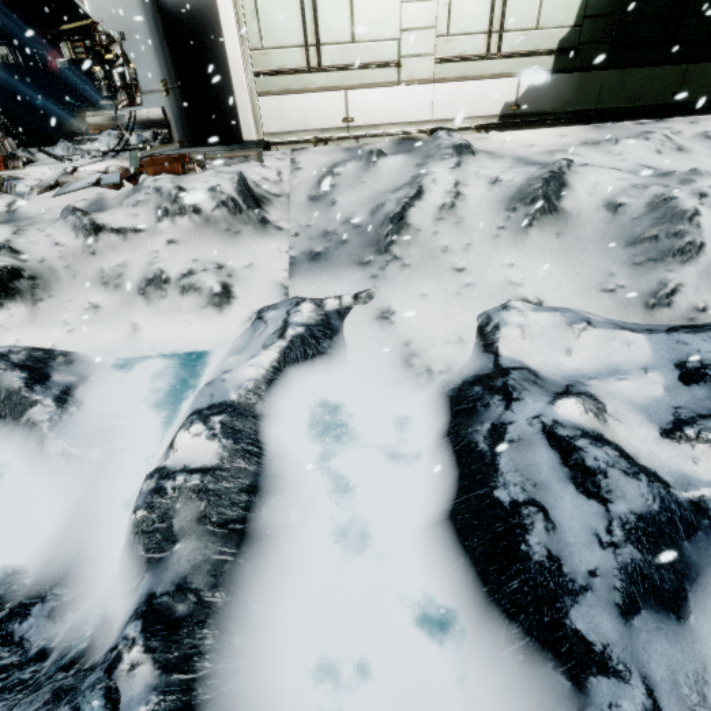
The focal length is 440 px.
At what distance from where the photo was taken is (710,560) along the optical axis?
121 inches

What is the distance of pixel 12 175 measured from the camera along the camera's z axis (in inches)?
335

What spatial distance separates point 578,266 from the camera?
586cm

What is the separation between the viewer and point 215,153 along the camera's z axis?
8.69m

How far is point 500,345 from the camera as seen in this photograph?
4.94 meters

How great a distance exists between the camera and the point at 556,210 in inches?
250

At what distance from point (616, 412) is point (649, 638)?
1843 millimetres

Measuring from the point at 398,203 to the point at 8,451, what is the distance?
566 centimetres

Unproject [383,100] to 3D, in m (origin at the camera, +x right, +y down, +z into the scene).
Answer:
(0.58, -5.33, 8.92)

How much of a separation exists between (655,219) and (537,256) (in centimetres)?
161

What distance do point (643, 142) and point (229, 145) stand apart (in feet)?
26.6

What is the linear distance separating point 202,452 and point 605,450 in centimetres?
328

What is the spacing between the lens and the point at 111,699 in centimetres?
250

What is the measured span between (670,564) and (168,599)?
3369mm

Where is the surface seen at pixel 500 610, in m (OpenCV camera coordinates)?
(0.94, 1.66, 2.90)

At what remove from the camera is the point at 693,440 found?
3613 mm

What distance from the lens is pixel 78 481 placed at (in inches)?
159

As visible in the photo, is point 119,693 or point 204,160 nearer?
point 119,693

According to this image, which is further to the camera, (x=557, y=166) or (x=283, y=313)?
(x=557, y=166)

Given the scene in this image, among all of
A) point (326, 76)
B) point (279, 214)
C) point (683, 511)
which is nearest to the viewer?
point (683, 511)

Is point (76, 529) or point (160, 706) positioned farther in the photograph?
point (76, 529)

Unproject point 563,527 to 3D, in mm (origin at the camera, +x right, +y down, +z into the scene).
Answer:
(1423, 1178, 3047)

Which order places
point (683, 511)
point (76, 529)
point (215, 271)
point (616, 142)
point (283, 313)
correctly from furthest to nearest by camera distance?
1. point (616, 142)
2. point (215, 271)
3. point (283, 313)
4. point (76, 529)
5. point (683, 511)
